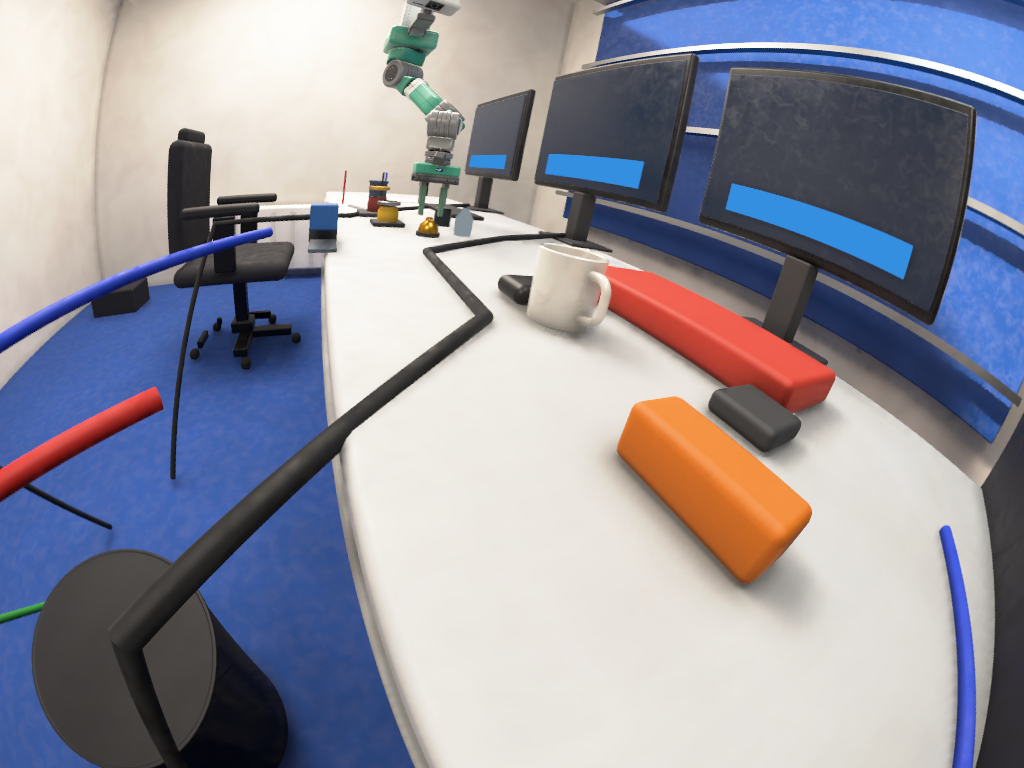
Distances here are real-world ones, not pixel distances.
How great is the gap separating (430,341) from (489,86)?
136.53 inches

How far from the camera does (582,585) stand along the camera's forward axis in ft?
0.536

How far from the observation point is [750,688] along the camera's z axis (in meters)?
0.114

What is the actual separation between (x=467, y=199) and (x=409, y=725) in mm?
3605

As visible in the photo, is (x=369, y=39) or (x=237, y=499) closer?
(x=237, y=499)

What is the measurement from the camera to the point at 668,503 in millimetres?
214

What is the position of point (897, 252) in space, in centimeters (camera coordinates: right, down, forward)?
(65.6, -22.4, 40.3)

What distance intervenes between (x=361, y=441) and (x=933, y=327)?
1.830 metres

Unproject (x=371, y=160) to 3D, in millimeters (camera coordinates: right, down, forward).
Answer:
(-1146, -1823, 2679)

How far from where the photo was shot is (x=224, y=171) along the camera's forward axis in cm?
214.6

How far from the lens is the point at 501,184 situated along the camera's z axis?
3.274 meters

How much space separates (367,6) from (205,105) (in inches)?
58.39

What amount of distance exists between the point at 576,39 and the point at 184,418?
4054 mm

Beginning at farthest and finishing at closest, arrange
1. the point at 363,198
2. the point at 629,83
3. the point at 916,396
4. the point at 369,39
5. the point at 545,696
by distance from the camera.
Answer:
the point at 369,39 → the point at 363,198 → the point at 916,396 → the point at 629,83 → the point at 545,696

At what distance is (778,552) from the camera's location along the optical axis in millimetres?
151

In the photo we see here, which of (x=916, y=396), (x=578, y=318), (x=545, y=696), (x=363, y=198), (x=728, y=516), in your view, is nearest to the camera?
(x=545, y=696)

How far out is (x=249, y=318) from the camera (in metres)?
1.685

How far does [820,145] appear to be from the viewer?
1.590 feet

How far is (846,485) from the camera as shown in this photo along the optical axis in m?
0.265

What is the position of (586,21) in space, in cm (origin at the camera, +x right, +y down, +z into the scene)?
(67.3, -327.2, 239.3)

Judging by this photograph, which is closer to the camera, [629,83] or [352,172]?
[629,83]

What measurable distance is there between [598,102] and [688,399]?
1.197 m

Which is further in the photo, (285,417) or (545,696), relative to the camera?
(285,417)
